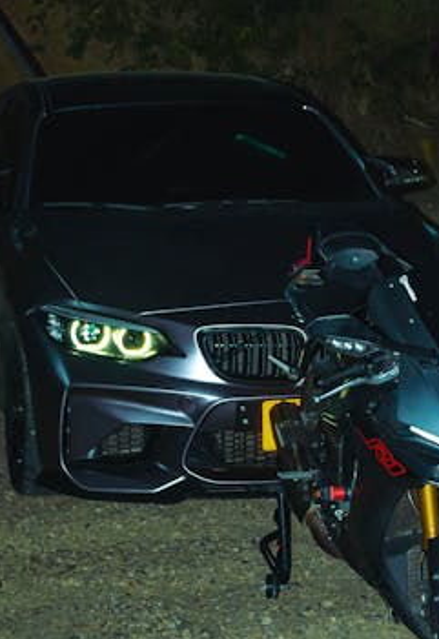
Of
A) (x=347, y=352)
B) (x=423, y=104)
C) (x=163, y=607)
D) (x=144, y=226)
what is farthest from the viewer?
(x=423, y=104)

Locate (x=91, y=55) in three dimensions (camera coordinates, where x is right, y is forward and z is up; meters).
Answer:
(-1.47, 20.60, 3.04)

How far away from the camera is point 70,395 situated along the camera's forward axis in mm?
6576

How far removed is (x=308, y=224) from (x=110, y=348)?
1.13 metres

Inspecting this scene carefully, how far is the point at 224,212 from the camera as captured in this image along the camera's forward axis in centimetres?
753

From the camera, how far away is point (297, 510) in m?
5.75

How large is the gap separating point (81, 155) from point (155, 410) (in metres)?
1.99

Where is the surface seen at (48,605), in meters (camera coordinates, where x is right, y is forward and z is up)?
(-0.58, 6.16, -0.97)

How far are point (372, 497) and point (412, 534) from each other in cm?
17

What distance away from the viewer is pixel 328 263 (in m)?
5.24

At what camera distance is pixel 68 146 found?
8.13 m

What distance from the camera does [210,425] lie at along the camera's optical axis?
21.2 feet

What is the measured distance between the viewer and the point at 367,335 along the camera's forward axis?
16.0ft

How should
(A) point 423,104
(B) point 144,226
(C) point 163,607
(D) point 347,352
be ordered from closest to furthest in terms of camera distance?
(D) point 347,352 → (C) point 163,607 → (B) point 144,226 → (A) point 423,104

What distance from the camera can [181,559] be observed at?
259 inches

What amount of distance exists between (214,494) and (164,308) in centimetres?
70

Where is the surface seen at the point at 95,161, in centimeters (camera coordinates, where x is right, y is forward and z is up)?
(-56, 806, 71)

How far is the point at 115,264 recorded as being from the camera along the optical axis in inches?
274

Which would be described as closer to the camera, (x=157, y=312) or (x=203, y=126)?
(x=157, y=312)

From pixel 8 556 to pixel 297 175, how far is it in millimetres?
2306

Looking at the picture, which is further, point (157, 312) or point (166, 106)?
point (166, 106)

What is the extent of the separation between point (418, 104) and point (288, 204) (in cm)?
1422

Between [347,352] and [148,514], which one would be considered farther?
[148,514]
